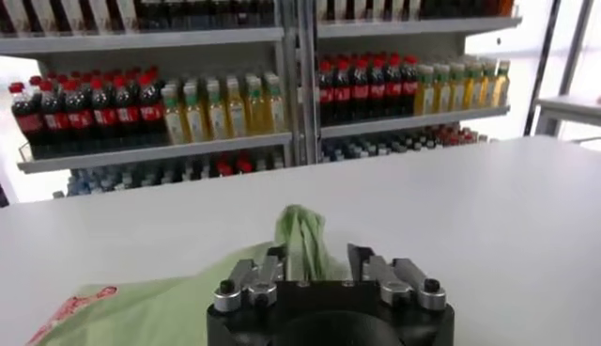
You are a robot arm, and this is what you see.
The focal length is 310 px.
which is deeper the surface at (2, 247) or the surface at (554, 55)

The surface at (554, 55).

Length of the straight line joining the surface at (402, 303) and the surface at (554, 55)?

2.587 m.

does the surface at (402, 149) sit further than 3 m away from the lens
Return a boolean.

False

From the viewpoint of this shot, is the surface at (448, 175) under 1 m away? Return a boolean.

True

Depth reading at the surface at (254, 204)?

0.505 m.

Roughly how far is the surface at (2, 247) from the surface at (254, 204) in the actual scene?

0.349 m.

